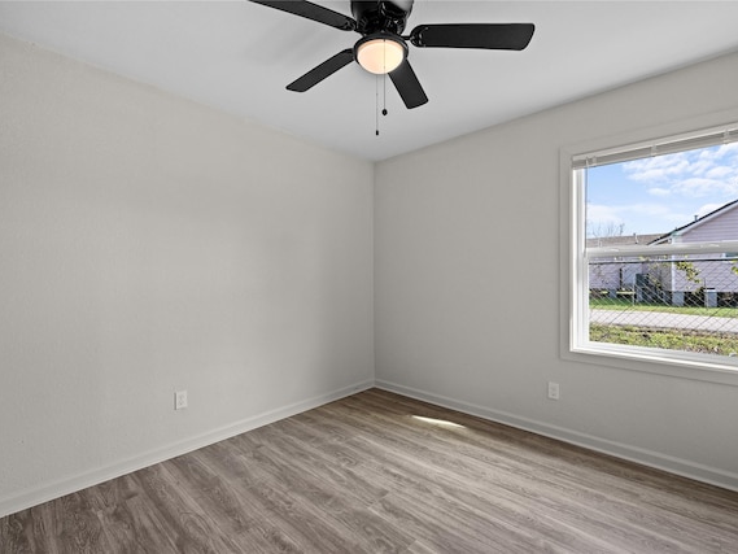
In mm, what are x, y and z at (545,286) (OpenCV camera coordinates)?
(1337, 69, 2778)

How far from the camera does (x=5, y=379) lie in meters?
1.86

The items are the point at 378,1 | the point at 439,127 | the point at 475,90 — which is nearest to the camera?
the point at 378,1

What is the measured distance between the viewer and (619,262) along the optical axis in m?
2.55

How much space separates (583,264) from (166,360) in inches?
118

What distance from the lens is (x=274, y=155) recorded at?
10.0ft

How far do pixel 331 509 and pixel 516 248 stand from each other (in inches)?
88.1

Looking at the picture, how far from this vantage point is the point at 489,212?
3070mm

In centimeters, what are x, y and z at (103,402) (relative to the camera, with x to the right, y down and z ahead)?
(-159, 75, 216)

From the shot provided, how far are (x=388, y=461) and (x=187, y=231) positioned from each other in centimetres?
208

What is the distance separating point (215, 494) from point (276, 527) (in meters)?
0.48

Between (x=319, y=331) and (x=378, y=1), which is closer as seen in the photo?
(x=378, y=1)

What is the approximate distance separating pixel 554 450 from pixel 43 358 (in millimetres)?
3199

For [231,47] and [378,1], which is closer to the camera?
[378,1]

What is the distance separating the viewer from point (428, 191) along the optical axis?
3482 mm

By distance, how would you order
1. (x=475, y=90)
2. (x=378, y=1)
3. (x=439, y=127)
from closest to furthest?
(x=378, y=1), (x=475, y=90), (x=439, y=127)

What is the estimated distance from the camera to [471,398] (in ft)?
10.5

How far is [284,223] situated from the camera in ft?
10.3

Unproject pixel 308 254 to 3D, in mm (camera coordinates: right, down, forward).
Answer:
(-561, -203, 3341)

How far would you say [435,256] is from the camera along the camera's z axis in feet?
11.3

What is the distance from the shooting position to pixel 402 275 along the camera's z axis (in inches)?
146

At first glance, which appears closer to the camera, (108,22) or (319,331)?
(108,22)

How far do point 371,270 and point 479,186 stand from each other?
4.71ft
